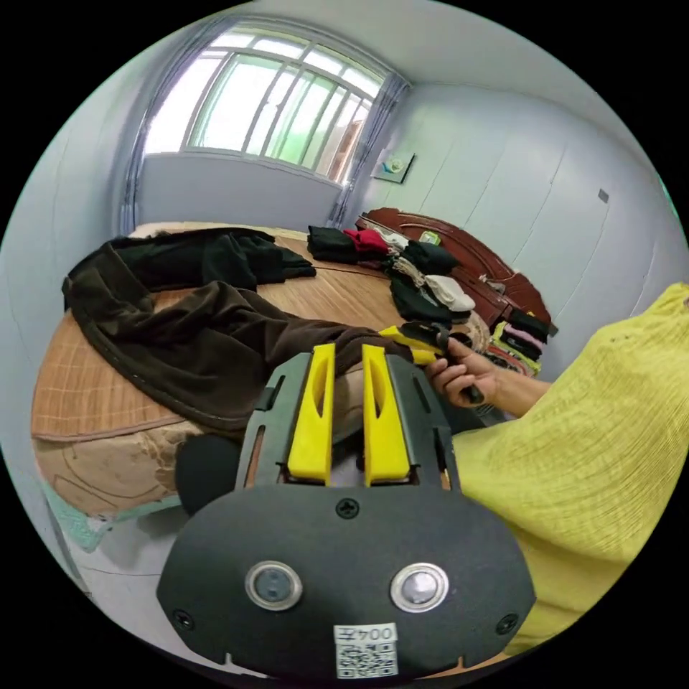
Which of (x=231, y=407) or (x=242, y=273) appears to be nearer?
(x=231, y=407)

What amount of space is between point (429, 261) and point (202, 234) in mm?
1430

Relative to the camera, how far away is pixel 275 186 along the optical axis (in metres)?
1.925

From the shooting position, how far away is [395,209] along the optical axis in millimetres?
2191

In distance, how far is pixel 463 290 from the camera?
1601mm

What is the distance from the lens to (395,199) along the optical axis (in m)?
2.209

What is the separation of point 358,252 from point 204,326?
1.306 m

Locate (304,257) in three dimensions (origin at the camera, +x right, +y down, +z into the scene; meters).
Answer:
(-0.285, -0.637, 1.278)

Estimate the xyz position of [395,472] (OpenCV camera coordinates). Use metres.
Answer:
(0.017, 0.042, 0.062)

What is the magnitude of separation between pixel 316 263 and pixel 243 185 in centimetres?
172.3

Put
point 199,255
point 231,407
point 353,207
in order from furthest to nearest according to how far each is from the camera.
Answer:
point 353,207, point 199,255, point 231,407

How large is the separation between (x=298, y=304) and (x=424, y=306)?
76.2 cm

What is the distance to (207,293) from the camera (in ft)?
1.575

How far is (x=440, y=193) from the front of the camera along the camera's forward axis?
1750 mm

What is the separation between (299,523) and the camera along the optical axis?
0.139 feet

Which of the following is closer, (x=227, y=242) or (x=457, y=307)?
(x=227, y=242)

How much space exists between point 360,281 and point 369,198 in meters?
2.249

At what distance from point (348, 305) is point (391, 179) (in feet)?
8.307

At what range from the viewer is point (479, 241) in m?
1.569

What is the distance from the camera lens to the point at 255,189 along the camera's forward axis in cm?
180.5

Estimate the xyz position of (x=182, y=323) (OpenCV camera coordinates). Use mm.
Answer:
(-410, -69, 407)

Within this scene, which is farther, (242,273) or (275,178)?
(275,178)

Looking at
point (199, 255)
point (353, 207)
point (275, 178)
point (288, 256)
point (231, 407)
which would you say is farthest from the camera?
point (353, 207)
